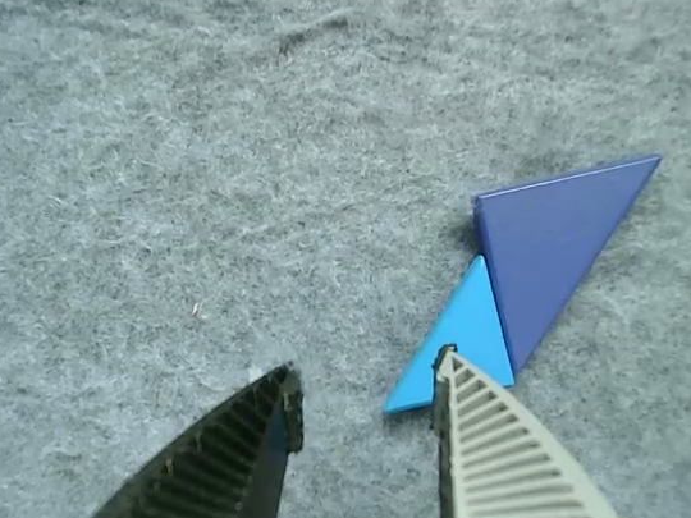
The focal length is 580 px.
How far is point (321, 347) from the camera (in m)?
0.16
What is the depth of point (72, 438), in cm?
16.5
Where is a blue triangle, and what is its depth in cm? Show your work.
Position in the image: (544, 230)
Edges: (482, 194), (591, 267)
Apparent size = √((591 - 482)² + (267 - 194)²) = 131 px
Actual size ≈ 3.2 cm
Distance from the camera = focal length · actual size / apparent size = 580 · 3.2 / 131 = 14.2 cm
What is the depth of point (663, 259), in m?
0.15
